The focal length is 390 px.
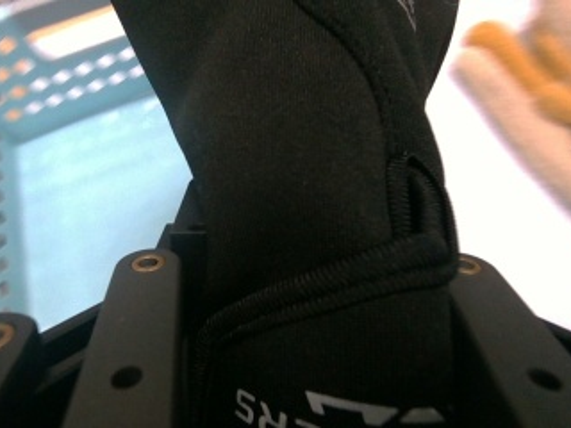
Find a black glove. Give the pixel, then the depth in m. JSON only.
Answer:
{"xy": [309, 179], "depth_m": 0.068}

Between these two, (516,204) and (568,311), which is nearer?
(568,311)

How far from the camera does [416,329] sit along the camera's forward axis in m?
0.064

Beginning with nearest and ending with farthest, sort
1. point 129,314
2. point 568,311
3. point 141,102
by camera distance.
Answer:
point 129,314 → point 568,311 → point 141,102

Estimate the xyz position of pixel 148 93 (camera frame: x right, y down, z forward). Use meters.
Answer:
(-0.095, -0.084, 0.264)

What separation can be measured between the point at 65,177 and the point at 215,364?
0.743ft

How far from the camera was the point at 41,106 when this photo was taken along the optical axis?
24.8 centimetres

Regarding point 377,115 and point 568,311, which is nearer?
point 377,115

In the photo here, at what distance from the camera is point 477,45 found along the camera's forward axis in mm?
259

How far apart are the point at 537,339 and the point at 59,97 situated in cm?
28.3

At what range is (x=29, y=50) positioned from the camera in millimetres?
213

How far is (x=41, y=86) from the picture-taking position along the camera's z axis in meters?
0.236

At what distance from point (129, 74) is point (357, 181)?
0.231m

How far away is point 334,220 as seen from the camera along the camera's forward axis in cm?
6.7

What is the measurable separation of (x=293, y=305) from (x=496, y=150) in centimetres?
22.6

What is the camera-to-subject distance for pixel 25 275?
0.226m

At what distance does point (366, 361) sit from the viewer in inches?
2.48

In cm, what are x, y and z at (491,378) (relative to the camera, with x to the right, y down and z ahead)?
(2.9, 2.3, 5.6)
